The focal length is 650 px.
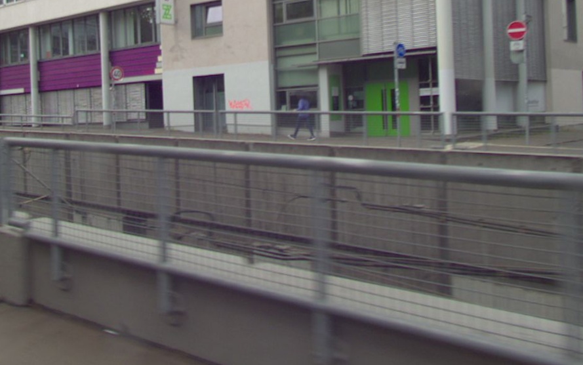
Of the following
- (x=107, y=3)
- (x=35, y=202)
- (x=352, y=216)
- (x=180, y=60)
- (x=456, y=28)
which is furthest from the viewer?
(x=107, y=3)

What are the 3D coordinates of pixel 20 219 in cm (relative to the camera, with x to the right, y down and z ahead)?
(-775, 109, 1811)

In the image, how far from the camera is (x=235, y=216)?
1353cm

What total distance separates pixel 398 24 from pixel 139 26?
63.7 ft

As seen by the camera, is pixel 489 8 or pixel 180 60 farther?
pixel 180 60

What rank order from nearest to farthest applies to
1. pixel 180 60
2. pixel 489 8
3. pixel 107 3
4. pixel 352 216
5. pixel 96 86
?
pixel 352 216, pixel 489 8, pixel 180 60, pixel 107 3, pixel 96 86

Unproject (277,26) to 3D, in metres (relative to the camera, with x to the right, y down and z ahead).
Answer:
(-0.62, -6.33, 27.18)

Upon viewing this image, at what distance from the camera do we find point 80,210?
1652 cm

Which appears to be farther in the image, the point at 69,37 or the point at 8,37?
the point at 8,37

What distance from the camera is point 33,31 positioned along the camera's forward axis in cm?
3608

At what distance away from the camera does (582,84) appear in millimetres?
36983

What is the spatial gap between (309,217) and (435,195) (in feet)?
7.95

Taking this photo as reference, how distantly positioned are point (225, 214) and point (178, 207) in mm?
1371

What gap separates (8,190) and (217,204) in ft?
26.2

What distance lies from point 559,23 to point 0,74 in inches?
1254

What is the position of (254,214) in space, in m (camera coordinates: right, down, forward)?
(-0.77, 0.62, 13.28)

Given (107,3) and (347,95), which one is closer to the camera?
(347,95)

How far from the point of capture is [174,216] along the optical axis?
14.6m

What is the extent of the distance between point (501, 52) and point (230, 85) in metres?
11.2

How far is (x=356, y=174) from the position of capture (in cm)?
1199

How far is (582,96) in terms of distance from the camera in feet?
121

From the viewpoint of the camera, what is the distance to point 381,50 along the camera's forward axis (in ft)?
81.3

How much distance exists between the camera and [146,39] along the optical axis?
38201 millimetres
